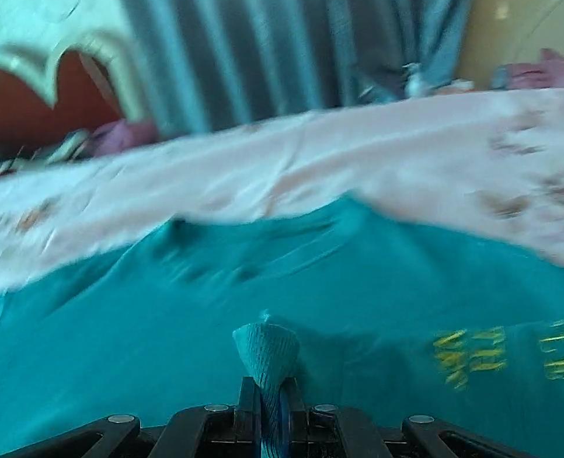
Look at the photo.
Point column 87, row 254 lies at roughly 15.6 inches from the camera.
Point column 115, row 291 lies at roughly 13.2 inches from the camera.
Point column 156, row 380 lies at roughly 9.6 inches from the camera.
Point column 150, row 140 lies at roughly 66.9 inches from the camera.
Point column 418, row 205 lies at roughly 13.4 inches from the camera.
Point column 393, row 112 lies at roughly 18.7 inches from the camera.
